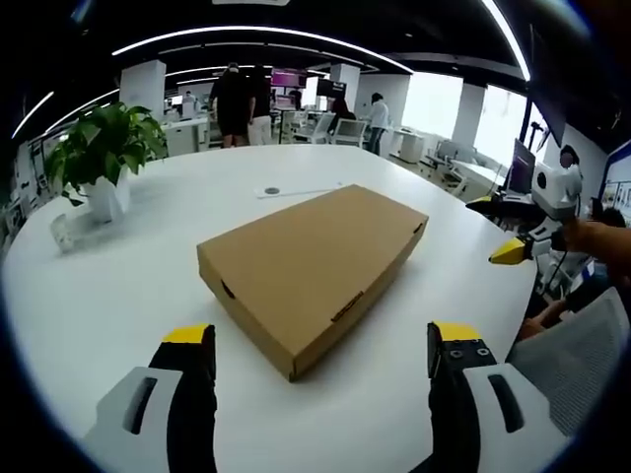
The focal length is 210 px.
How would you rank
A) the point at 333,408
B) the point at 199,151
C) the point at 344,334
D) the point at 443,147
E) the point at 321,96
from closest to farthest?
1. the point at 333,408
2. the point at 344,334
3. the point at 199,151
4. the point at 321,96
5. the point at 443,147

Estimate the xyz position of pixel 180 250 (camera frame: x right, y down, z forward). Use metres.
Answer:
(-0.248, 0.028, 0.305)

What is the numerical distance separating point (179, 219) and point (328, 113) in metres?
2.549

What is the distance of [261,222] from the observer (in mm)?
240

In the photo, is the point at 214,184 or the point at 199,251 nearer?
the point at 199,251

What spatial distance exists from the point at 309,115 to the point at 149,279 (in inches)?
207.91

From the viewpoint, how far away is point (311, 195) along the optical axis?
0.529 meters

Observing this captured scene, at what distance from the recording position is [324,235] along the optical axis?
0.233m

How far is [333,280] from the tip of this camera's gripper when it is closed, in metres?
0.058

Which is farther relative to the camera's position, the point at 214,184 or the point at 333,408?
the point at 214,184

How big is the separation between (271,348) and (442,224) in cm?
52.7

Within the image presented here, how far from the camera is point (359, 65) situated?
15.997 feet

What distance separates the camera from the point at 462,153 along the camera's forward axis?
10.760 ft

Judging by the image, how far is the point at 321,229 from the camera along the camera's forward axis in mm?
243

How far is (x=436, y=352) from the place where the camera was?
7.6 centimetres

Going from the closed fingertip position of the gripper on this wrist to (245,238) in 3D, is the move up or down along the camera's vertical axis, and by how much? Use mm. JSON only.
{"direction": "up", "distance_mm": 46}

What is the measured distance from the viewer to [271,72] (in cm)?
241.3

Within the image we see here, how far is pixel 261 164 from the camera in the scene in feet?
2.335

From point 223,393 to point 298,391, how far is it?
3.10 inches

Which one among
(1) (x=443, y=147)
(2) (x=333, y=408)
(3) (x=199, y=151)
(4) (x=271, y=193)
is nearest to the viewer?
(2) (x=333, y=408)

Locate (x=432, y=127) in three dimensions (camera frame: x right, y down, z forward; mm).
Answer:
(2789, -2721, 4247)

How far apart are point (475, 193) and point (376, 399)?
2921 millimetres

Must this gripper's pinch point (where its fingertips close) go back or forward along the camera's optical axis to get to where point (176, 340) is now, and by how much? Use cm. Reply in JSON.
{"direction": "back", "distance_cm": 5.0}

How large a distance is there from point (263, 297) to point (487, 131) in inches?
207.79

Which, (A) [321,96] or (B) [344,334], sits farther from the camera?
(A) [321,96]

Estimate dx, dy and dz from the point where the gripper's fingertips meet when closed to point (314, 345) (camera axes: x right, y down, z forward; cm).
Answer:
(-0.3, 3.0, 1.2)

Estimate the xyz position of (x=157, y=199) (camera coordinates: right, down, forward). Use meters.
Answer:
(-0.456, -0.098, 0.437)
